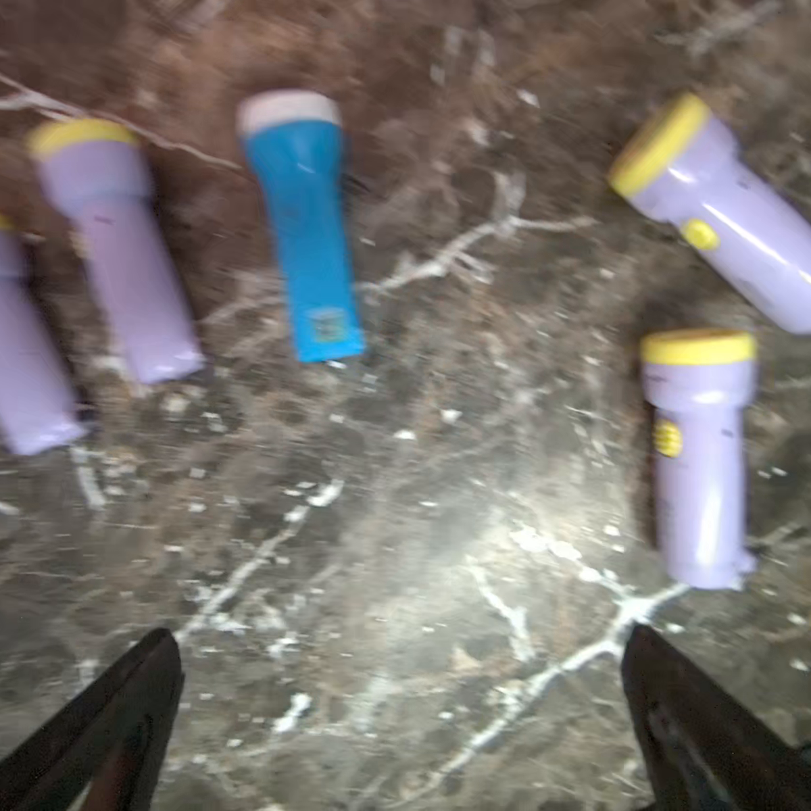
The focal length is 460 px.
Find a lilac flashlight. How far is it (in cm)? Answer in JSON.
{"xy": [698, 364], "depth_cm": 21.1}
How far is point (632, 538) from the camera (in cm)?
26.2
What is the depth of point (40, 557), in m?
0.284
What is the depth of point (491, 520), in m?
0.265
